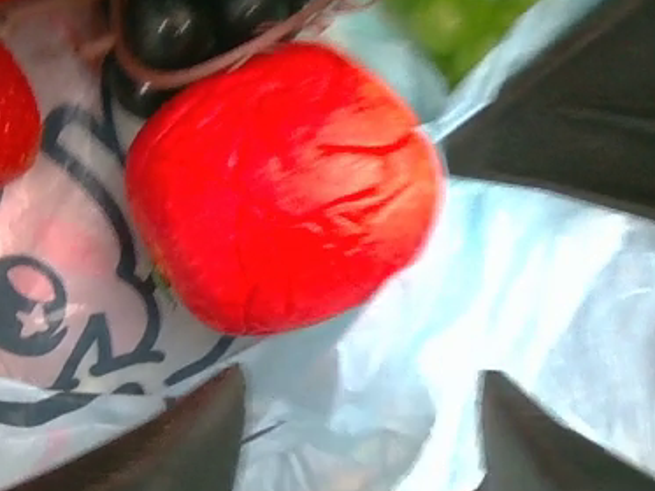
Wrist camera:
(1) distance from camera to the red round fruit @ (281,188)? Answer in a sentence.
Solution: The red round fruit @ (281,188) sits about 144 mm away.
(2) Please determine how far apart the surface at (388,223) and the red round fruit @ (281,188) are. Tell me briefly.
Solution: roughly 24 mm
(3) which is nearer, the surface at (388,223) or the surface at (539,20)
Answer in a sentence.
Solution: The surface at (388,223) is nearer the lens.
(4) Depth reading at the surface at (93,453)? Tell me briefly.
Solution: Depth: 99 mm.
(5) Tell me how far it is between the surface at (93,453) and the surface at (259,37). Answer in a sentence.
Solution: I'd say 98 mm.
